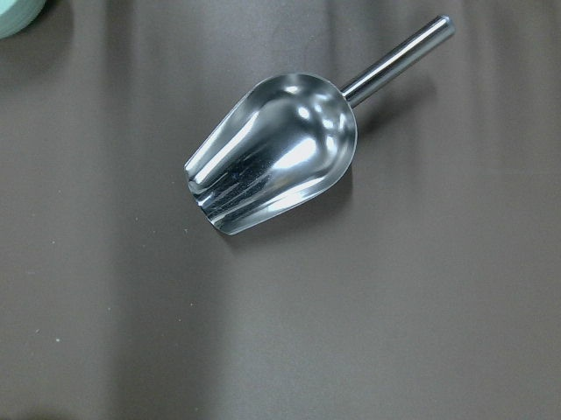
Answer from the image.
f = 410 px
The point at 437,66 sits 35 cm from the camera.
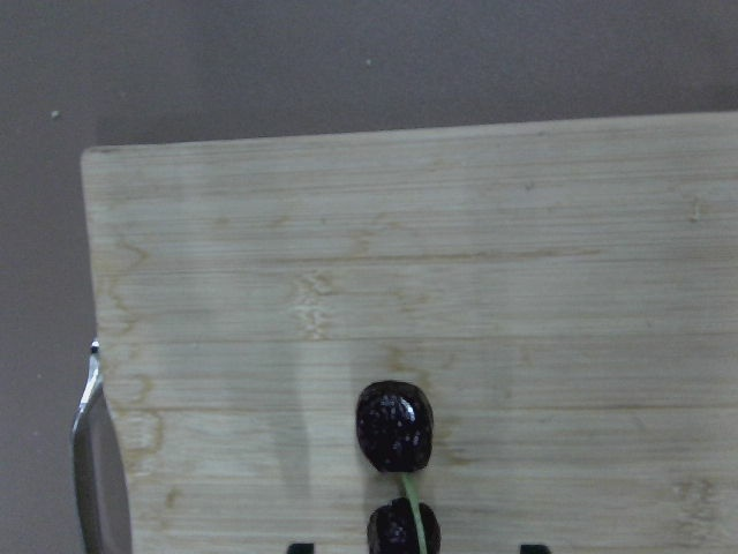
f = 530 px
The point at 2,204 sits 19 cm from the camera.
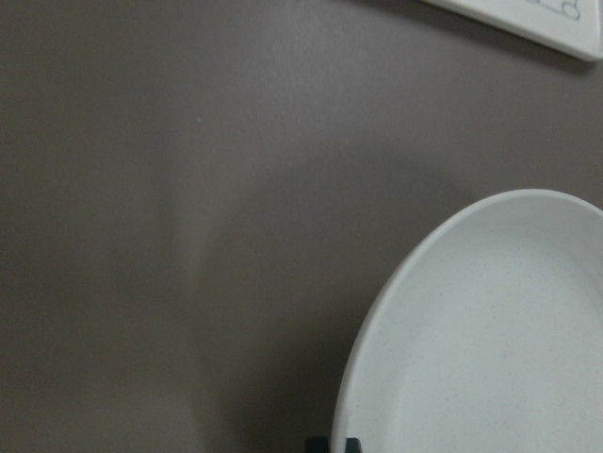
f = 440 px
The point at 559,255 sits 20 cm from the camera.
